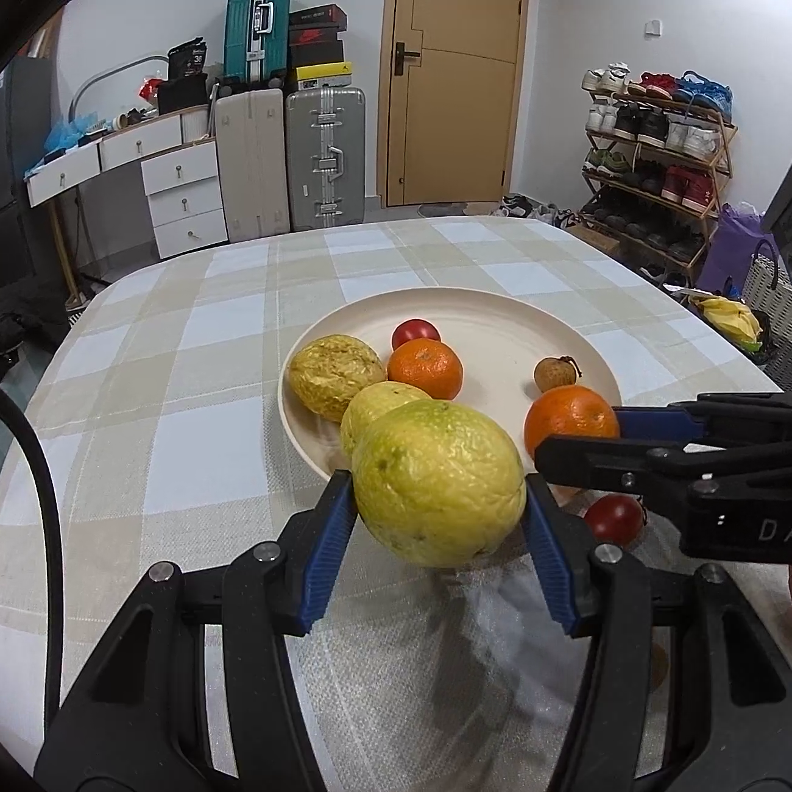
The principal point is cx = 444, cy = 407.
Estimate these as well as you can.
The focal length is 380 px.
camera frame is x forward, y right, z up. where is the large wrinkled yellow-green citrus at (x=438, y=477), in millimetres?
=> (95, 0, -25)
